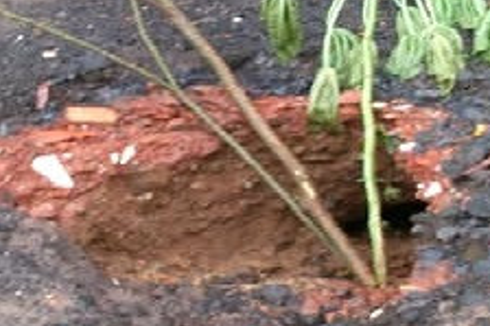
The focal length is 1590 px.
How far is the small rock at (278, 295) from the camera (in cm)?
342.4
